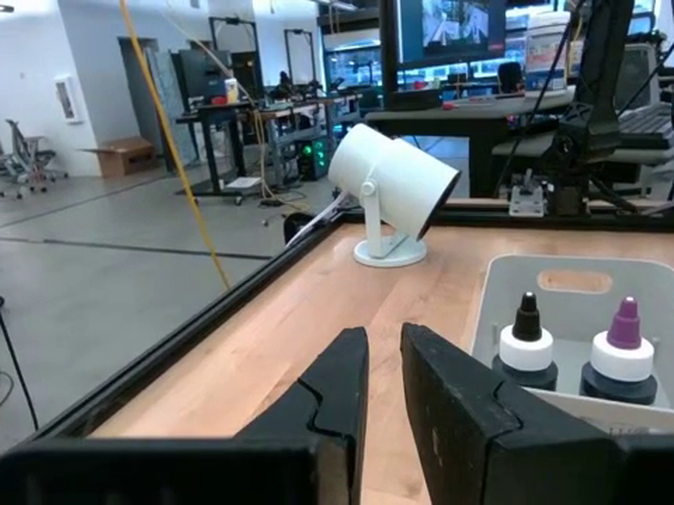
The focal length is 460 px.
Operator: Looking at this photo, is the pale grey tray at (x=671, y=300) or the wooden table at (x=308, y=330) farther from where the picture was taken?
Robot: Looks like the wooden table.
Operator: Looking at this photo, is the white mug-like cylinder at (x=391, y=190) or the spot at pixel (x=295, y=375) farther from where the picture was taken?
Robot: Looks like the white mug-like cylinder at (x=391, y=190).
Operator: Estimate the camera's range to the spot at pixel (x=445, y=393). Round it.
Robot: Looks like 7 cm.
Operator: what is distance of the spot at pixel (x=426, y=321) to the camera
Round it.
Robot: Roughly 48 cm.
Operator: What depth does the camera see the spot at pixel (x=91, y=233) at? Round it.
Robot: Roughly 372 cm.
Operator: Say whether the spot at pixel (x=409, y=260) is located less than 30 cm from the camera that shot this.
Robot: No.
